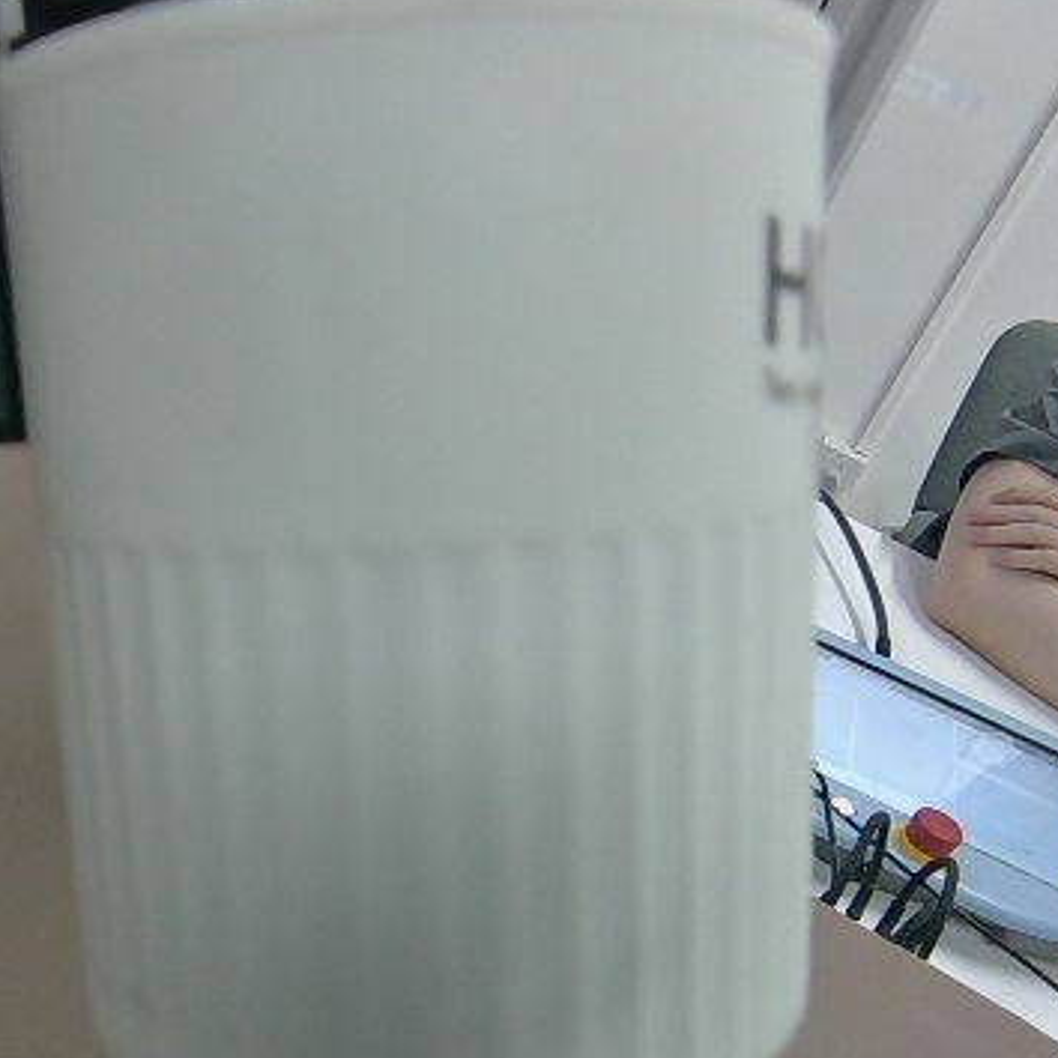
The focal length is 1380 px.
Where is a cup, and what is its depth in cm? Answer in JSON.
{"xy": [413, 297], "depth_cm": 12.1}
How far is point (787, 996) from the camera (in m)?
0.153
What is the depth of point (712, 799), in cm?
13.9
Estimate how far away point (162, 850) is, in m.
0.142
